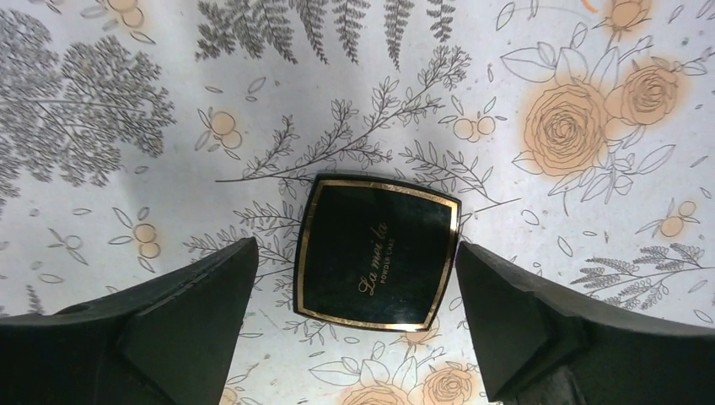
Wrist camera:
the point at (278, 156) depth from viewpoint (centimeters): 15.9
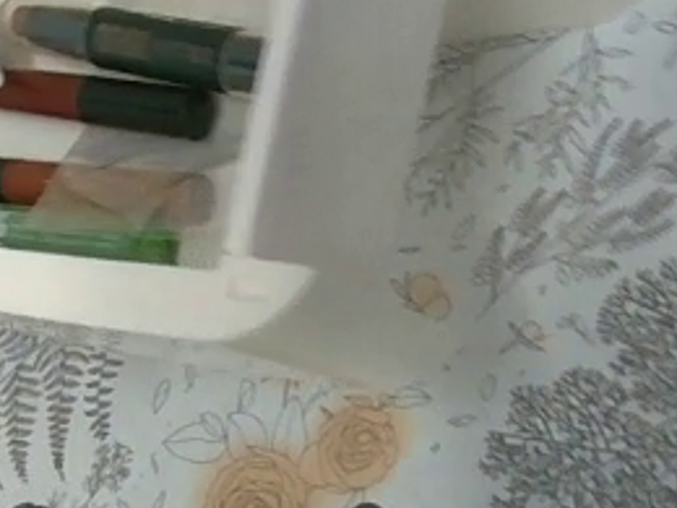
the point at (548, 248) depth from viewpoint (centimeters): 33.8
